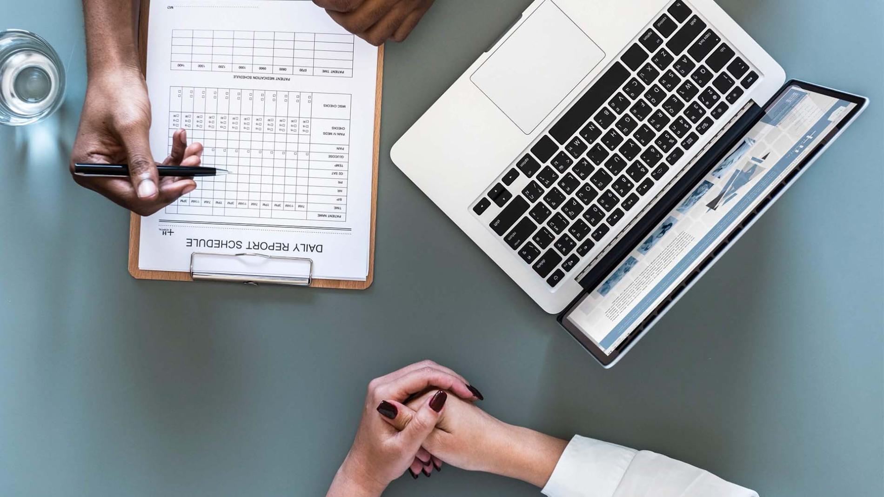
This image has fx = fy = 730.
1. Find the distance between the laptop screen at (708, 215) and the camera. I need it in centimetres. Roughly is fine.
It's about 63 centimetres away.
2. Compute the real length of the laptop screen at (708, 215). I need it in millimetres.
Roughly 304 millimetres at its longest.
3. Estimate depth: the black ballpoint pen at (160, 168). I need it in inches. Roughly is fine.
It's roughly 26 inches from the lens.
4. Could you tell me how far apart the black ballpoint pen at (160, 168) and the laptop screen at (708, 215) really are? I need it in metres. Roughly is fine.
Around 0.49 metres, point to point.
